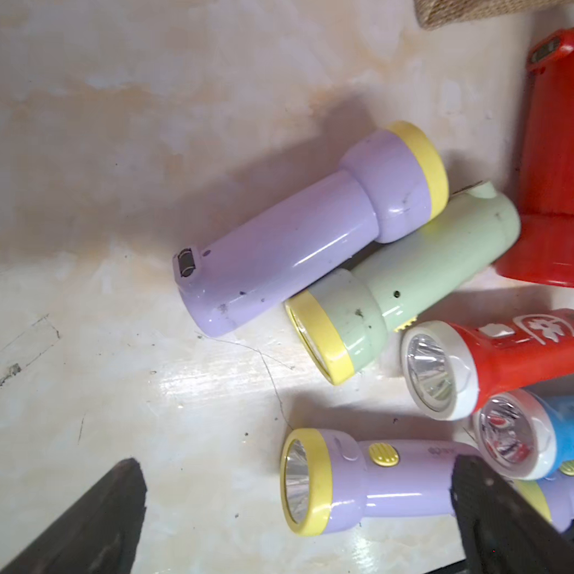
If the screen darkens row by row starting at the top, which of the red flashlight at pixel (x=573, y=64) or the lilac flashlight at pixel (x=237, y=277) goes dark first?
The red flashlight
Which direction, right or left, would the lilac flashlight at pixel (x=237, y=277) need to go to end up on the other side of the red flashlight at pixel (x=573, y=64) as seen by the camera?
Right
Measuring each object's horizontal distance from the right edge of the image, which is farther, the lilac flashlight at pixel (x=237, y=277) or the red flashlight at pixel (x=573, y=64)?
The lilac flashlight
